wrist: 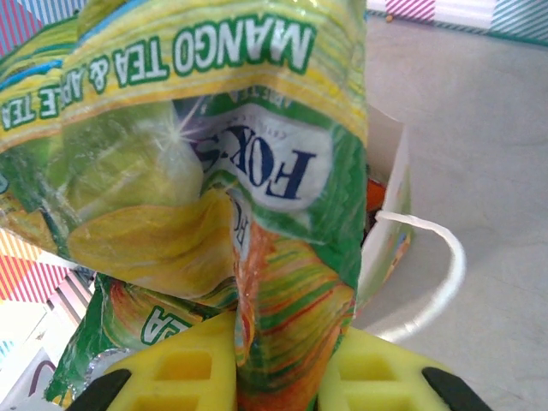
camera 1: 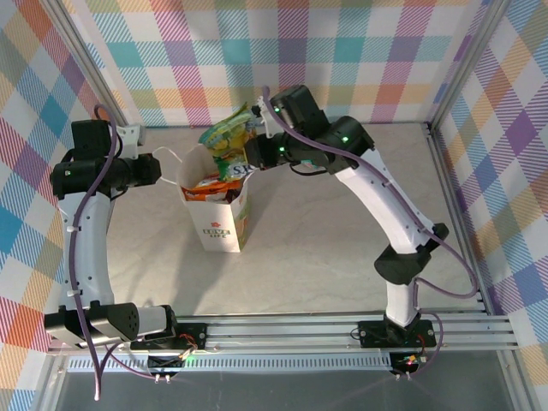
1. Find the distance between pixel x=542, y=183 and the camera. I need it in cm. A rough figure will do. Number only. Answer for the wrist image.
41
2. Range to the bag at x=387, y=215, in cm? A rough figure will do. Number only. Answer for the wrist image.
21
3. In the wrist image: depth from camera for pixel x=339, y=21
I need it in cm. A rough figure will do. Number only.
6
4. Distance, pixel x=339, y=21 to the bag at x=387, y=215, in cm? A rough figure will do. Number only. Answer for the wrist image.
17
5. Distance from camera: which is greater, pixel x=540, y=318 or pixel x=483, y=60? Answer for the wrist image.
pixel x=483, y=60
